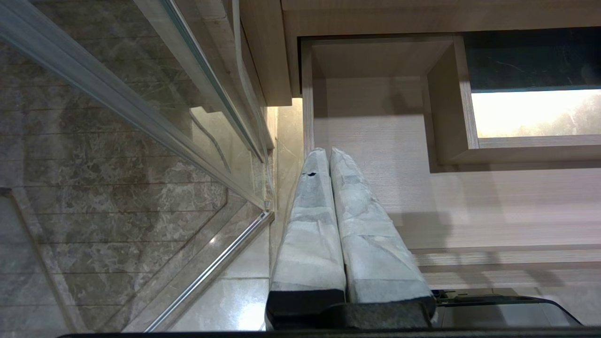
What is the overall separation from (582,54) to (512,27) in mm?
364

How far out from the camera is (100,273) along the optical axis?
0.783 meters

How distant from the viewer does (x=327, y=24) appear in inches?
17.51

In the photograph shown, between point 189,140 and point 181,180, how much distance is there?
57.4 centimetres

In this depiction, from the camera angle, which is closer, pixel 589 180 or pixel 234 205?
pixel 589 180

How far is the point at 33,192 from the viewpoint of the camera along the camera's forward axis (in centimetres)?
83.8

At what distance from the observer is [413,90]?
24.35 inches

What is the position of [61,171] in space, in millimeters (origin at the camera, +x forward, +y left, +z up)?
(850, 667, 7)

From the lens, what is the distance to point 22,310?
77.9cm

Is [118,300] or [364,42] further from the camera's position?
[118,300]

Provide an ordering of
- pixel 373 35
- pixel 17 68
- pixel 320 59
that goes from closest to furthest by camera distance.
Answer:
pixel 373 35 → pixel 320 59 → pixel 17 68

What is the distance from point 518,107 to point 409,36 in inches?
12.60

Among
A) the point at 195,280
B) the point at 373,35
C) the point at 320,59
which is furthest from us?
the point at 195,280

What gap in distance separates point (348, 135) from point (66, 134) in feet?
2.683

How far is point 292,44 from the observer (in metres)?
0.492

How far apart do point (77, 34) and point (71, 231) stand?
84.5 centimetres

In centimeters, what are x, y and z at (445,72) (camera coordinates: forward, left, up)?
(53.7, -25.9, 18.0)

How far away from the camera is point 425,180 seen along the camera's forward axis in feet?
1.905

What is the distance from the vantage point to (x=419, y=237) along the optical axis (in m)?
0.557

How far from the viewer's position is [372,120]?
608 millimetres

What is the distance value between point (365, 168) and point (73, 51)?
50.2 cm

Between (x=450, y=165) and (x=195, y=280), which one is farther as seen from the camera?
(x=195, y=280)

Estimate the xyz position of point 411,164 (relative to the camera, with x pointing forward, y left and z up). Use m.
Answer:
(0.588, -0.216, 0.017)
